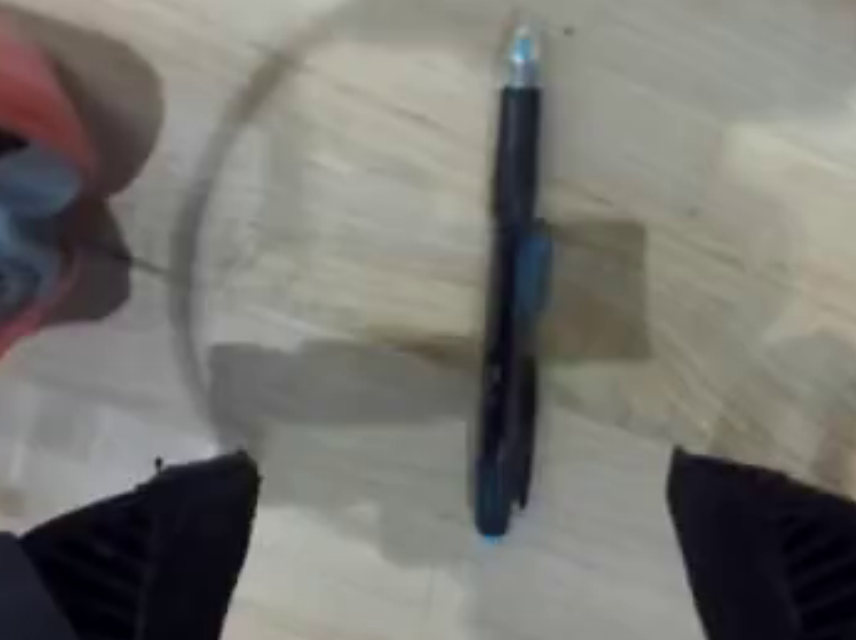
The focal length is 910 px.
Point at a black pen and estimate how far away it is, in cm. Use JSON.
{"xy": [520, 260], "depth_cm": 24.6}
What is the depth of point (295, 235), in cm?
25.2
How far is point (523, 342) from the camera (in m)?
0.255
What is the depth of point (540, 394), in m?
0.266
